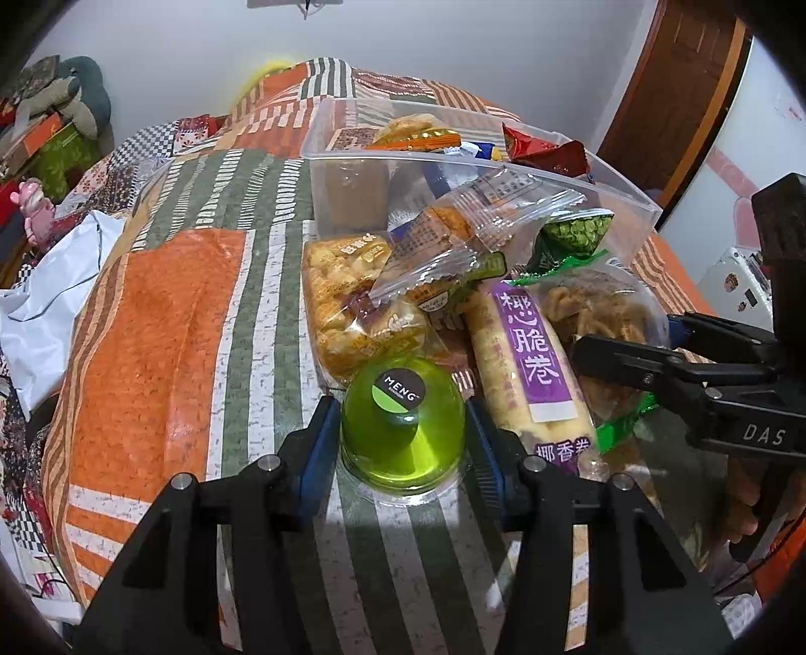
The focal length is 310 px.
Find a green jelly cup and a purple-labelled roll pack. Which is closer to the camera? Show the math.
Green jelly cup: pixel (403, 434), depth ≈ 9.3 cm
Purple-labelled roll pack: pixel (529, 363), depth ≈ 12.3 cm
Compare the depths: 9.3 < 12.3
Answer: green jelly cup
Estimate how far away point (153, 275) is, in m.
0.16
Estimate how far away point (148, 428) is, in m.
0.10
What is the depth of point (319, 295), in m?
0.13
